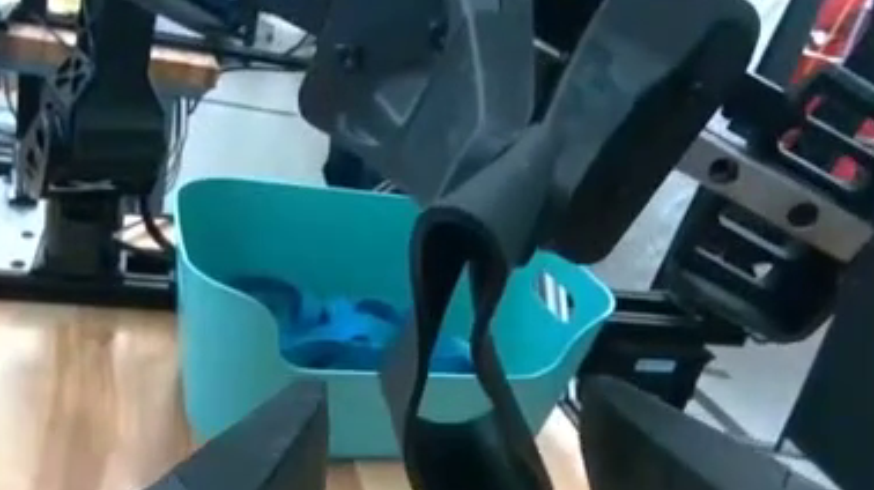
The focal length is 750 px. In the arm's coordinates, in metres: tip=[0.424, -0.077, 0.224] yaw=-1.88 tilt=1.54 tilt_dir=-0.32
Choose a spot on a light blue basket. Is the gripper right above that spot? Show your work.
Light blue basket: pixel (230, 301)
Going straight down, the gripper lands at: (465, 414)
Gap right in the image ≈ -0.075 m
Gap up in the image ≈ 0.267 m
Image right, in the arm's axes = (cos(yaw), sin(yaw)) = (cos(-1.88), sin(-1.88)) = (-0.304, -0.953)
Image up, in the arm's axes = (-sin(yaw), cos(yaw)) = (0.953, -0.304)
Move = gap right × image right + gap up × image up = -0.075 × (-0.304, -0.953) + 0.267 × (0.953, -0.304) = (0.277, -0.010) m
Target = tip + move = (0.424, -0.077) + (0.277, -0.010) = (0.701, -0.087) m
Length of the move = √(0.277² + (-0.010)²) = 0.277 m
Lined up (within 0.02 m)? 0.277 ≥ 0.02, so no
